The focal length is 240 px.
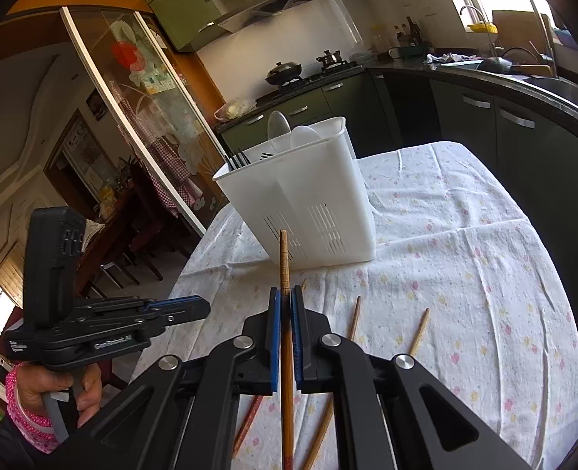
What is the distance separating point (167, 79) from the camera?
1268 millimetres

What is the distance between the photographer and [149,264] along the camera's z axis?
6.298 feet

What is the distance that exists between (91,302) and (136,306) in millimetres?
47

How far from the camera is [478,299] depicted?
6.66 inches

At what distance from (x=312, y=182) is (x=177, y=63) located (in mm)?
2053

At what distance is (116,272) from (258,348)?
3289 mm

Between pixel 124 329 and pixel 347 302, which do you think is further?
pixel 347 302

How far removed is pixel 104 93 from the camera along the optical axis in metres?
0.713

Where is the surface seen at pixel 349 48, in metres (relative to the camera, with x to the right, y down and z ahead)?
(0.575, -1.734, 1.656)

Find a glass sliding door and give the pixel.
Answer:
(137, 119)

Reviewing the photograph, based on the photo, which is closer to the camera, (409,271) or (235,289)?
(409,271)

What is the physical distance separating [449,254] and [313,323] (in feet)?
0.707

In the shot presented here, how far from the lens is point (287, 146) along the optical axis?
0.244 meters

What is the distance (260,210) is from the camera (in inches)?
9.88

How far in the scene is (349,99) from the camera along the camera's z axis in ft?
5.039

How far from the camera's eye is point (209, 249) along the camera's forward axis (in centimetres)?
46.8

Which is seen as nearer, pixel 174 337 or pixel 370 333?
pixel 370 333

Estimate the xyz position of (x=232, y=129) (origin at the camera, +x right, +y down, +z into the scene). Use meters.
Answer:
(-0.446, -0.837, 1.715)
